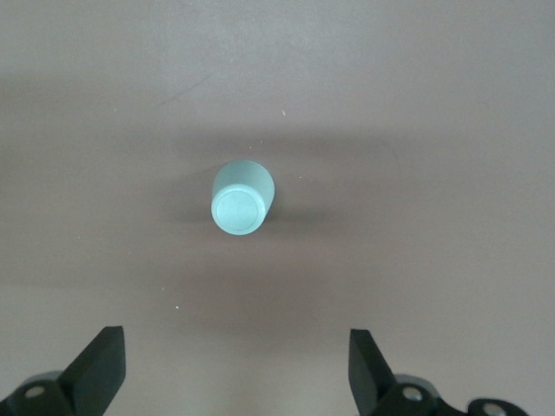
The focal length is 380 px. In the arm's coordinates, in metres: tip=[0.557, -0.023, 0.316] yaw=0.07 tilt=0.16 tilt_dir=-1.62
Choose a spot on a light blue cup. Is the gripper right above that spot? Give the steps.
Light blue cup: pixel (242, 185)
Spot straight below the gripper: (257, 195)
Error right in the picture ≈ -0.015 m
Error up in the picture ≈ 0.009 m
Picture right, in the arm's axes = (cos(yaw), sin(yaw)) = (cos(0.07), sin(0.07)) = (0.998, 0.070)
Picture up, in the arm's axes = (-sin(yaw), cos(yaw)) = (-0.070, 0.998)
Move = error right × picture right + error up × picture up = -0.015 × (0.998, 0.070) + 0.009 × (-0.070, 0.998) = (-0.016, 0.008) m
Goal = tip + move = (0.557, -0.023) + (-0.016, 0.008) = (0.541, -0.015) m
Distance to move = √((-0.016)² + 0.008²) = 0.018 m
Lined up (within 0.02 m)? 0.018 < 0.02, so yes
